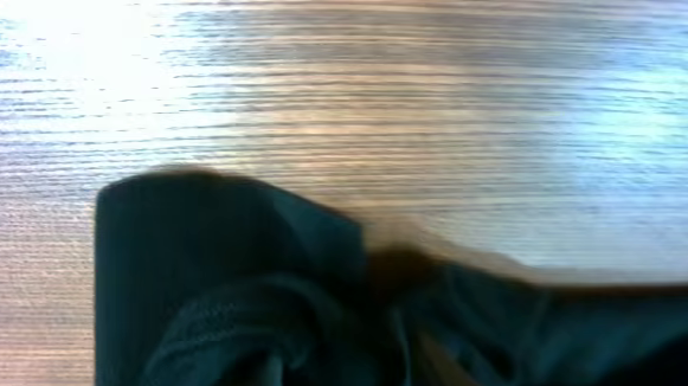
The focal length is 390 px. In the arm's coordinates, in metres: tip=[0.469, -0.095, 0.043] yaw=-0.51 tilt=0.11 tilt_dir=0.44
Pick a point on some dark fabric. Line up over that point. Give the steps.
Dark fabric: pixel (232, 288)
Spot straight below the gripper: (339, 261)
Error right in the image ≈ -0.039 m
Error up in the image ≈ -0.009 m
Image right, in the arm's axes = (cos(yaw), sin(yaw)) = (cos(-0.51), sin(-0.51)) = (0.873, -0.488)
Image up, in the arm's axes = (-sin(yaw), cos(yaw)) = (0.488, 0.873)
Move = error right × image right + error up × image up = -0.039 × (0.873, -0.488) + (-0.009) × (0.488, 0.873) = (-0.038, 0.011) m
New position = tip + move = (0.469, -0.095) + (-0.038, 0.011) = (0.431, -0.084) m
Distance to move = √((-0.038)² + 0.011²) = 0.040 m
Lined up already (within 0.02 m)? 0.040 ≥ 0.02, so no
